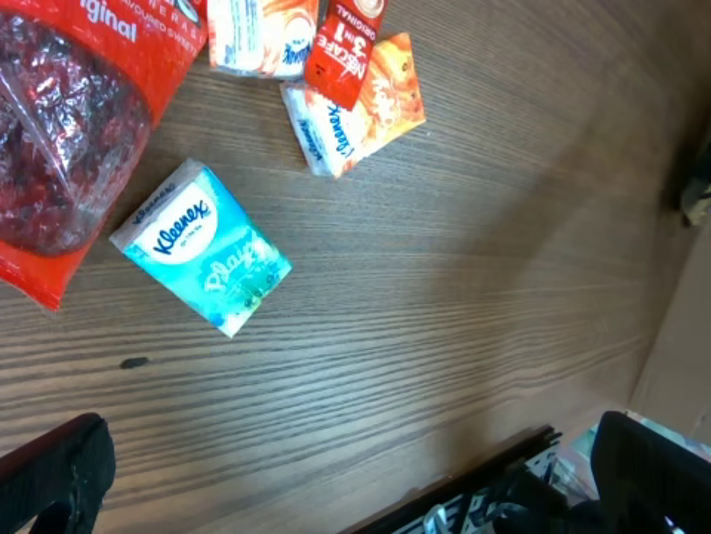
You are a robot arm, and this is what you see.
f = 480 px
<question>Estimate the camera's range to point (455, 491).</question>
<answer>521 mm.</answer>
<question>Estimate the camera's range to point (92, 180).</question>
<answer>166 mm.</answer>
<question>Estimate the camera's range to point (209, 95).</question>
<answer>224 mm.</answer>
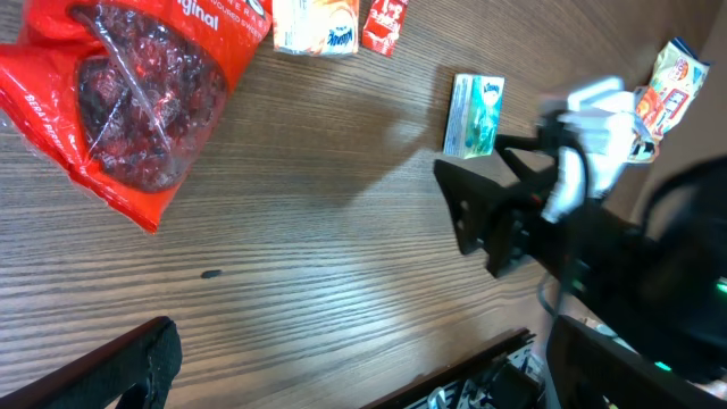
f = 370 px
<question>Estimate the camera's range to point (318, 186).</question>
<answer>279 mm.</answer>
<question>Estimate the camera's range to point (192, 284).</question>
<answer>242 mm.</answer>
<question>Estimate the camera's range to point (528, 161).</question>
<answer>387 mm.</answer>
